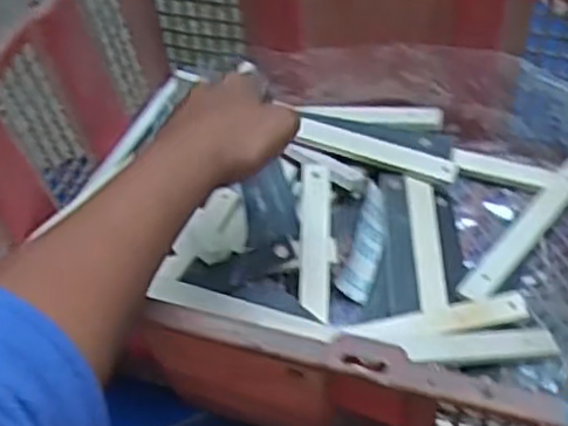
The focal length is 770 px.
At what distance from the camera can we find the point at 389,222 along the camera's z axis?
2.032 ft

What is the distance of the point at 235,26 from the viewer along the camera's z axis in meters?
0.697

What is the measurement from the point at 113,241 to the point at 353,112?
36.6 cm

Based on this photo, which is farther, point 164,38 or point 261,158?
point 164,38

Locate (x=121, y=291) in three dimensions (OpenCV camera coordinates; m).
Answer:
(-0.070, 0.034, 0.335)

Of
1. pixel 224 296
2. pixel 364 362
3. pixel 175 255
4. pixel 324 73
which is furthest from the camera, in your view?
pixel 324 73

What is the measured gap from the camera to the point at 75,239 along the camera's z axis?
1.047ft

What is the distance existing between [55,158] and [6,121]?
0.064 metres

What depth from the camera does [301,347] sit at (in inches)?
15.56

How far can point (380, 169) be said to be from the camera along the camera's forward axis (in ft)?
2.113

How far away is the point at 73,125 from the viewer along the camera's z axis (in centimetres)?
65.9

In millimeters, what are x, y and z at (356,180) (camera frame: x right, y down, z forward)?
(60, -26, 635)

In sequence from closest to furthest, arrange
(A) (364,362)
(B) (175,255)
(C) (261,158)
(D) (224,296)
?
1. (A) (364,362)
2. (C) (261,158)
3. (D) (224,296)
4. (B) (175,255)

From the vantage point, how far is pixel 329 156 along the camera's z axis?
2.118 feet

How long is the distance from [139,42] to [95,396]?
49.8 centimetres

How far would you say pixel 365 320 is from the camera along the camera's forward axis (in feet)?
1.905

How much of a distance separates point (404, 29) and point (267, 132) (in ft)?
0.809

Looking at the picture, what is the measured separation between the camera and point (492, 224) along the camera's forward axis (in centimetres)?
63.2

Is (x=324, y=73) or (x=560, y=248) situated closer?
(x=560, y=248)

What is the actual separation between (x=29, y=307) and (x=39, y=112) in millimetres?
366

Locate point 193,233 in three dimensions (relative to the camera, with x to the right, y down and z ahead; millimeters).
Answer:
(-71, 17, 620)

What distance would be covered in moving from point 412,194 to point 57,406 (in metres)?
0.409
